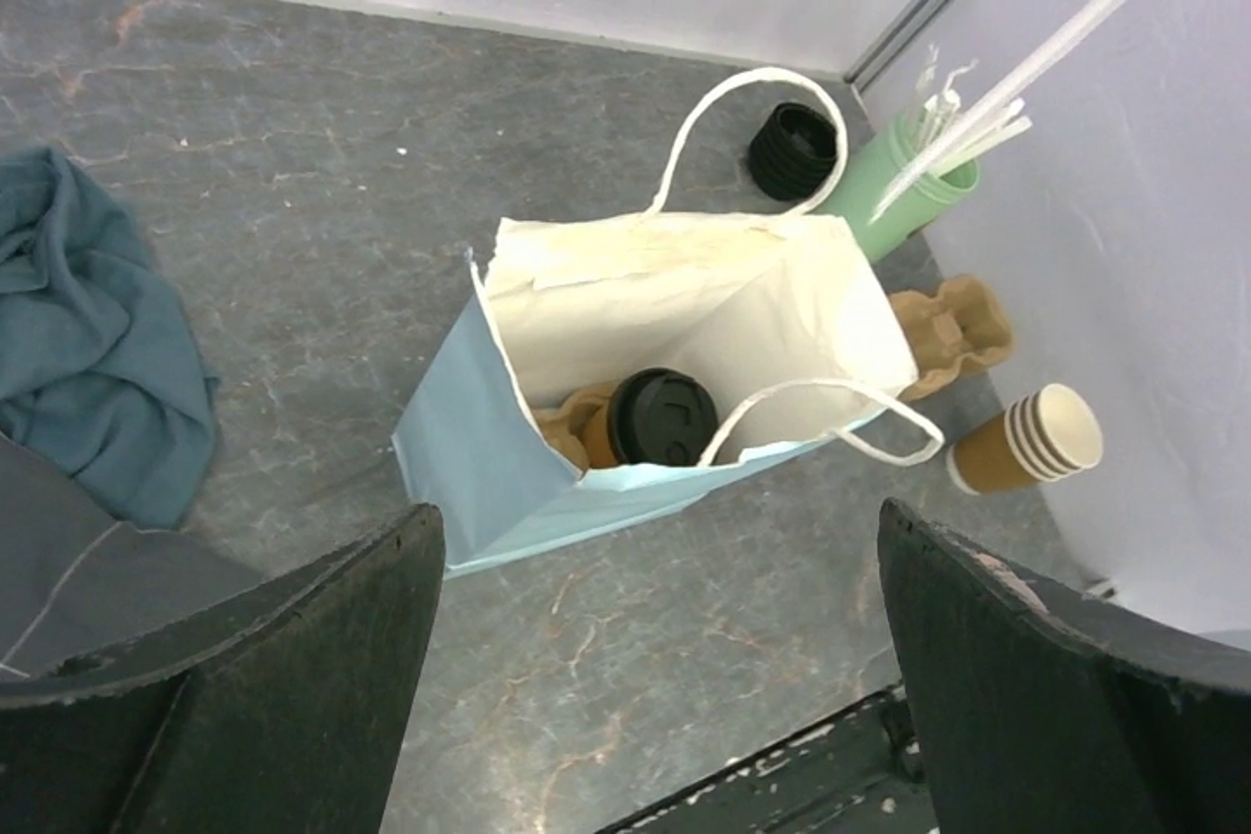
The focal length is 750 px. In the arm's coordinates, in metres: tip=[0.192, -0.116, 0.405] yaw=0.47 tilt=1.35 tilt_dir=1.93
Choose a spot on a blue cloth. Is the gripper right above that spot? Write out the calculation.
Blue cloth: pixel (54, 329)
Where the gripper would land: (372, 694)
Gap right in the picture ≈ -0.203 m
Gap up in the picture ≈ 0.176 m
Picture right, in the arm's axes = (cos(yaw), sin(yaw)) = (cos(0.47), sin(0.47)) = (0.892, 0.453)
Picture up, in the arm's axes = (-sin(yaw), cos(yaw)) = (-0.453, 0.892)
Move = gap right * picture right + gap up * picture up = -0.203 * (0.892, 0.453) + 0.176 * (-0.453, 0.892) = (-0.261, 0.065) m
New position = tip + move = (0.192, -0.116) + (-0.261, 0.065) = (-0.069, -0.051) m
Distance to move = sqrt((-0.261)^2 + 0.065^2) = 0.269 m
Lined up (within 0.02 m)? 0.269 >= 0.02, so no
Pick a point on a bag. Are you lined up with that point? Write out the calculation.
Bag: pixel (734, 299)
Where the gripper would land: (372, 694)
Gap right in the picture ≈ 0.172 m
Gap up in the picture ≈ 0.244 m
Picture right, in the arm's axes = (cos(yaw), sin(yaw)) = (cos(0.47), sin(0.47)) = (0.892, 0.453)
Picture up, in the arm's axes = (-sin(yaw), cos(yaw)) = (-0.453, 0.892)
Move = gap right * picture right + gap up * picture up = 0.172 * (0.892, 0.453) + 0.244 * (-0.453, 0.892) = (0.043, 0.296) m
New position = tip + move = (0.192, -0.116) + (0.043, 0.296) = (0.235, 0.180) m
Distance to move = sqrt(0.043^2 + 0.296^2) = 0.299 m
Lined up (within 0.02 m)? 0.299 >= 0.02, so no
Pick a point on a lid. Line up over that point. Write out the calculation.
Lid: pixel (662, 409)
Where the gripper would land: (372, 694)
Gap right in the picture ≈ 0.146 m
Gap up in the picture ≈ 0.180 m
Picture right, in the arm's axes = (cos(yaw), sin(yaw)) = (cos(0.47), sin(0.47)) = (0.892, 0.453)
Picture up, in the arm's axes = (-sin(yaw), cos(yaw)) = (-0.453, 0.892)
Move = gap right * picture right + gap up * picture up = 0.146 * (0.892, 0.453) + 0.180 * (-0.453, 0.892) = (0.049, 0.227) m
New position = tip + move = (0.192, -0.116) + (0.049, 0.227) = (0.241, 0.111) m
Distance to move = sqrt(0.049^2 + 0.227^2) = 0.232 m
Lined up before the move (within 0.02 m)? 0.232 >= 0.02, so no
